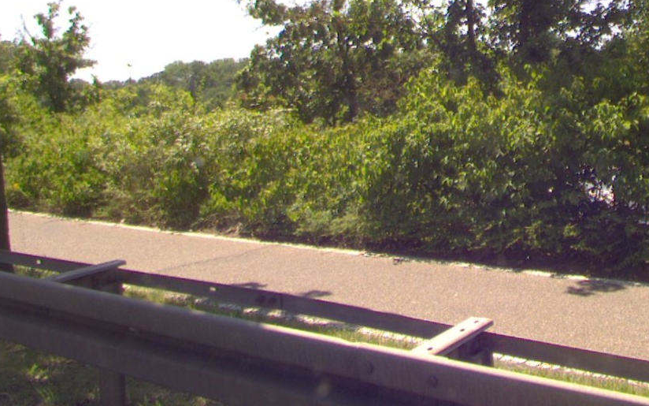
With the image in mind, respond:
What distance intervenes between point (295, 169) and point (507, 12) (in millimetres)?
3289

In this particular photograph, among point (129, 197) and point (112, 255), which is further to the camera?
point (129, 197)

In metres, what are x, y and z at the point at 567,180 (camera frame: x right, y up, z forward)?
(2.10, 0.18, 6.48)

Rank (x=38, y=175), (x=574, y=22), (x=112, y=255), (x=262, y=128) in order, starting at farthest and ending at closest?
(x=38, y=175) → (x=262, y=128) → (x=574, y=22) → (x=112, y=255)

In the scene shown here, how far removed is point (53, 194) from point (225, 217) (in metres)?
3.03

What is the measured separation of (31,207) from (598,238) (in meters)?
8.23

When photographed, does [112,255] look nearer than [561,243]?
No

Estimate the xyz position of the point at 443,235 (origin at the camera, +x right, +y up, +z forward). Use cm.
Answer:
(109, -28, 706)

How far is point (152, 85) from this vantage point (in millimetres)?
12899

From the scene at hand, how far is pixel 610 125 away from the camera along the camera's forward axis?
595 centimetres

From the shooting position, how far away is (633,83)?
20.5 ft

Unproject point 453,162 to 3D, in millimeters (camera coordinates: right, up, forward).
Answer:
(1162, 352, 6894)

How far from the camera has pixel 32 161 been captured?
1151 centimetres

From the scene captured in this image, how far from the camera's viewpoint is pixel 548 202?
6612 mm

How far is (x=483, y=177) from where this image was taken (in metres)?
6.53

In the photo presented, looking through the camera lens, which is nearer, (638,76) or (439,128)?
(638,76)

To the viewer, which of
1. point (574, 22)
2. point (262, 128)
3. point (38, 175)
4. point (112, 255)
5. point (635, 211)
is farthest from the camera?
point (38, 175)

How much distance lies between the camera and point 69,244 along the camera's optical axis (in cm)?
875

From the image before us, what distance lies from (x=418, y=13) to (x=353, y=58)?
7879 mm

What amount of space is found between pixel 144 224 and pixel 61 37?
14087mm

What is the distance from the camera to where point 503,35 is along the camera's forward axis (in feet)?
31.7

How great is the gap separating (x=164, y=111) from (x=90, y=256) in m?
3.54

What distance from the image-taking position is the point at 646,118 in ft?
19.4
